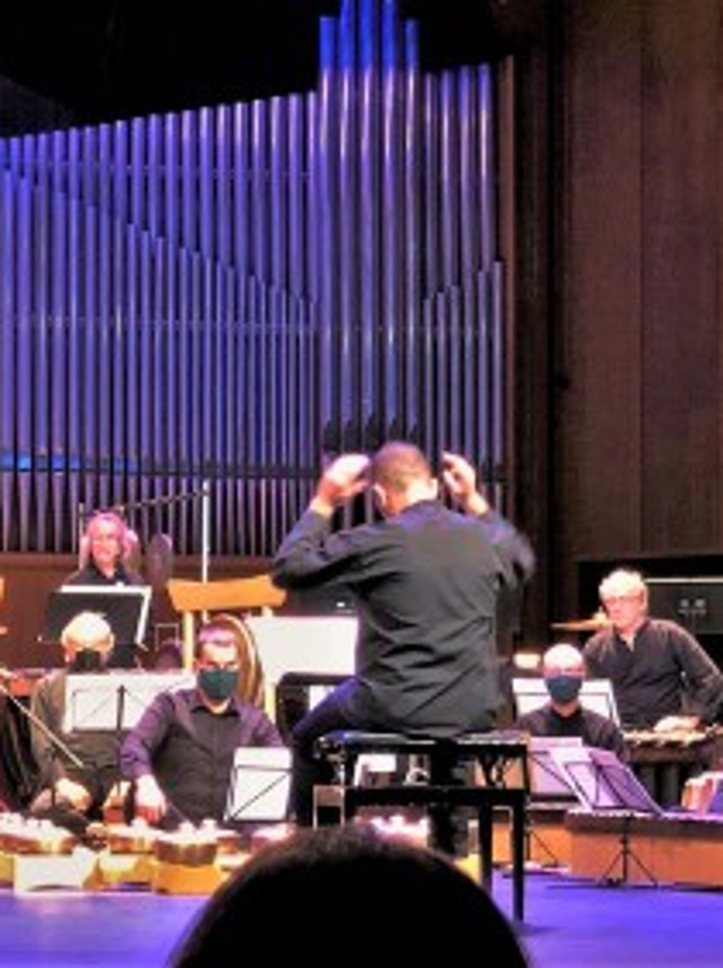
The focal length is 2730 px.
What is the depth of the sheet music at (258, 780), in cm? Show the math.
Endpoints: (258, 747), (258, 823)
Actual span ≈ 29.7 cm
Apparent span = 823 − 747 = 76 px
Depth = focal length × actual span ÷ apparent span = 2730 × 29.7 ÷ 76 = 1066.9 cm
